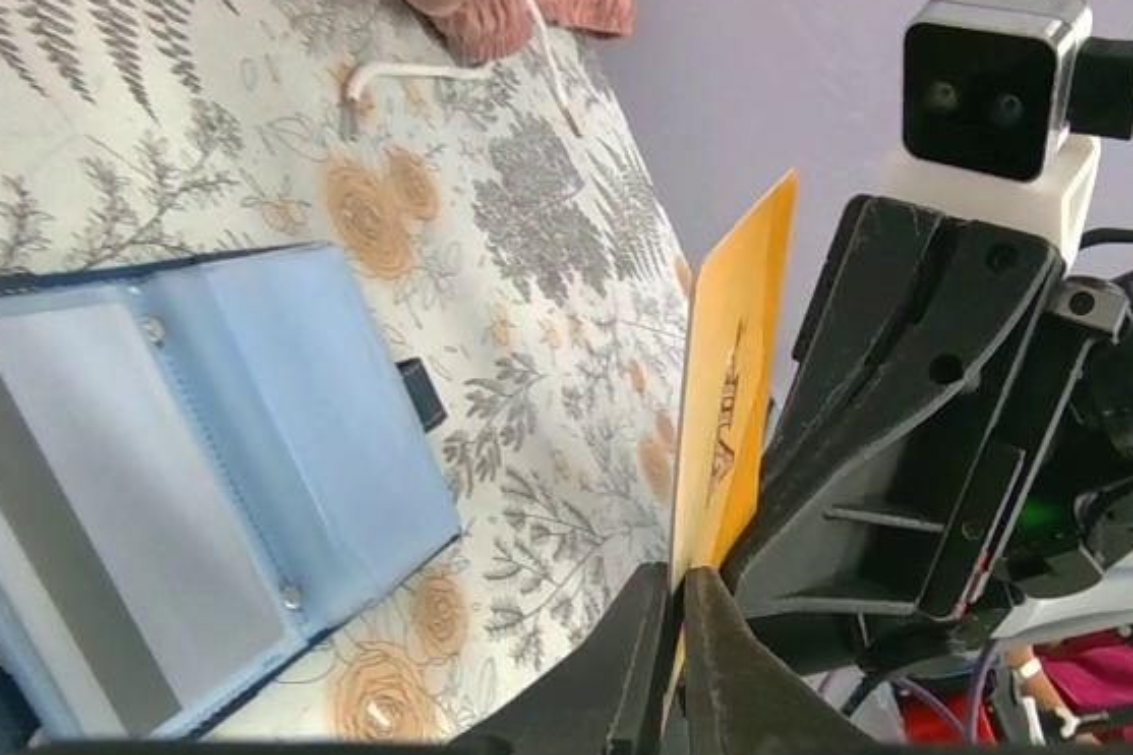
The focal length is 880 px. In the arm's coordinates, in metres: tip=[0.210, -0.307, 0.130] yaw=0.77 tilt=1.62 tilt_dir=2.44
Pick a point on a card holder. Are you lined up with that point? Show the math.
Card holder: pixel (143, 434)
Going straight down, the gripper lands at: (206, 729)
Offset right in the image ~ -0.045 m
Offset up in the image ~ 0.047 m
Image right, in the arm's axes = (cos(yaw), sin(yaw)) = (cos(0.77), sin(0.77)) = (0.718, 0.696)
Image up, in the arm's axes = (-sin(yaw), cos(yaw)) = (-0.696, 0.718)
Move = offset right * image right + offset up * image up = -0.045 * (0.718, 0.696) + 0.047 * (-0.696, 0.718) = (-0.065, 0.002) m
Target = tip + move = (0.210, -0.307) + (-0.065, 0.002) = (0.145, -0.305) m
Length of the move = sqrt((-0.065)**2 + 0.002**2) = 0.065 m
Lined up (within 0.02 m)? 0.065 >= 0.02, so no
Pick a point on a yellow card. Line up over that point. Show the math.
Yellow card: pixel (737, 298)
Going straight down, the gripper lands at: (206, 729)
Offset right in the image ~ -0.035 m, after correcting for the viewing angle (in raw pixels, the point is right of the landing spot)
Offset up in the image ~ 0.020 m
Image right, in the arm's axes = (cos(yaw), sin(yaw)) = (cos(0.77), sin(0.77)) = (0.718, 0.696)
Image up, in the arm's axes = (-sin(yaw), cos(yaw)) = (-0.696, 0.718)
Move = offset right * image right + offset up * image up = -0.035 * (0.718, 0.696) + 0.020 * (-0.696, 0.718) = (-0.039, -0.010) m
Target = tip + move = (0.210, -0.307) + (-0.039, -0.010) = (0.171, -0.317) m
Length of the move = sqrt((-0.039)**2 + (-0.010)**2) = 0.040 m
Lined up before moving (within 0.02 m)? 0.040 >= 0.02, so no
